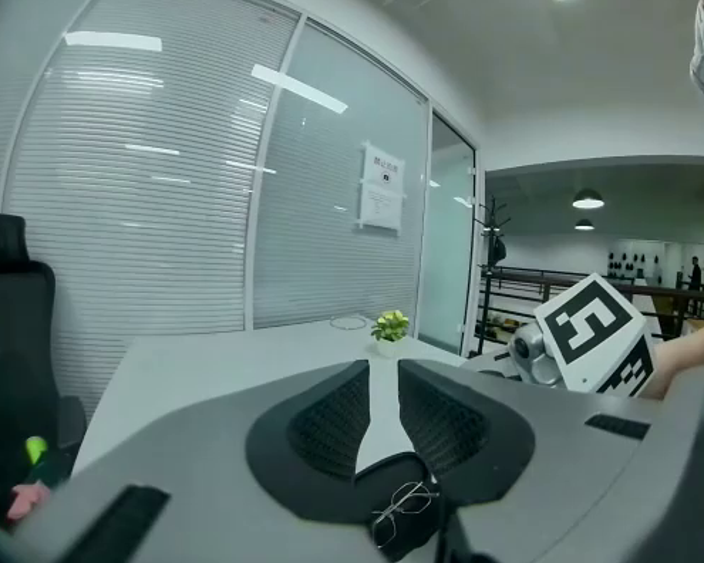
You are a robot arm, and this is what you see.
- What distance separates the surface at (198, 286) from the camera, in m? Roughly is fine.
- Roughly 0.74 m.
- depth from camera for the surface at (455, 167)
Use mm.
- It's 1668 mm away.
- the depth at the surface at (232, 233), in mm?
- 786 mm or so.
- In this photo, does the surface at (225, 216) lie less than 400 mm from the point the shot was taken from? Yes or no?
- No
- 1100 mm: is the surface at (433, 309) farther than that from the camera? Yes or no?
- Yes
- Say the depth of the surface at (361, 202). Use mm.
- That's 1091 mm.
